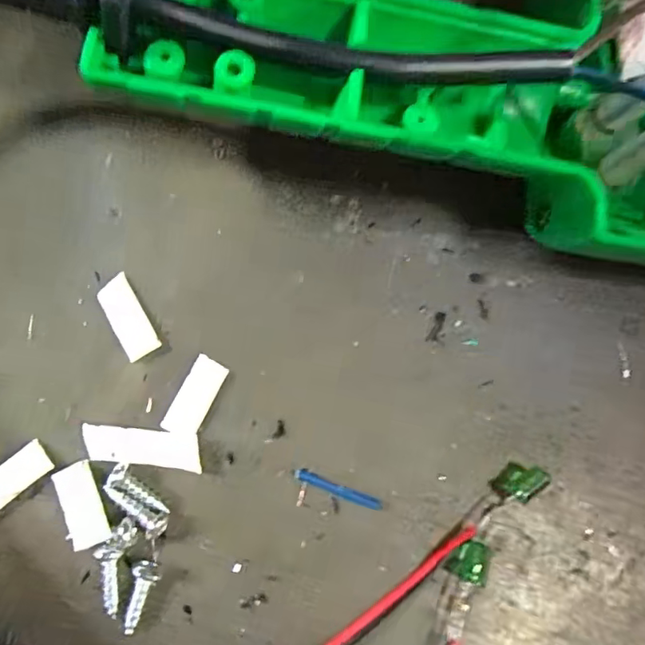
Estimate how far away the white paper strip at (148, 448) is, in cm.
11.4
